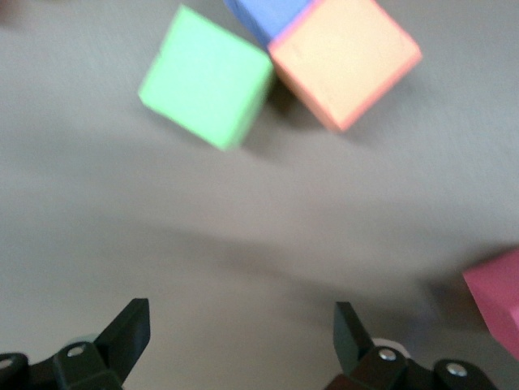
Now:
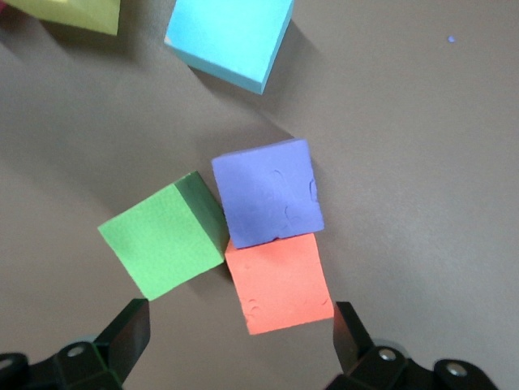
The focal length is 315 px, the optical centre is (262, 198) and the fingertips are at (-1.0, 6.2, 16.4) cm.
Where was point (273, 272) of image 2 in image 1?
[329, 43]
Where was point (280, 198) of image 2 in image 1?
out of view
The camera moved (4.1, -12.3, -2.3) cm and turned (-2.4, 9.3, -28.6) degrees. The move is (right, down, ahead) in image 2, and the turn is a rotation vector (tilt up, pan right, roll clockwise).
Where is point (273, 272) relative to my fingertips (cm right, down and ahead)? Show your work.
Same point in image 1: (329, 43)
Lens distortion: small
Without the rotation = (329, 43) rotated by (2.4, -9.3, 28.6) degrees = (347, 71)
Parallax in y = 71 - 272 = -201 px
Pixels from centre = 71 - 198 = -127 px
Depth = (focal length * move down - pixels from centre * move ahead) / parallax = (315 * (-12.3) - (-127) * (-2.3)) / (-201) = (-3874.5 - 292.1) / (-201) = -4166.6 / (-201) = 20.7 cm
Right of the camera = (x - centre x) * depth / focal length = (273 - 262) * 20.7 / 315 = 0.7 cm
Down from the camera = (y - centre y) * depth / focal length = (272 - 198) * 20.7 / 315 = 4.9 cm
From the fingertips = (right, down, depth) - fingertips = (0.7, 4.9, 20.7) - (-1.0, 6.2, 16.4) = (1.7, -1.3, 4.3) cm
Between the fingers? no
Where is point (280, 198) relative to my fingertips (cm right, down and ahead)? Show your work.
Same point in image 1: out of view, so can't triangulate
Estimated depth ≈ 19.2 cm
Right of the camera = (x - centre x) * depth / focal length = (280 - 262) * 19.2 / 315 = 1.1 cm
Down from the camera = (y - centre y) * depth / focal length = (198 - 198) * 19.2 / 315 = 0.0 cm
From the fingertips = (right, down, depth) - fingertips = (1.1, 0.0, 19.2) - (-1.0, 6.2, 16.4) = (2.1, -6.2, 2.8) cm
Between the fingers? no
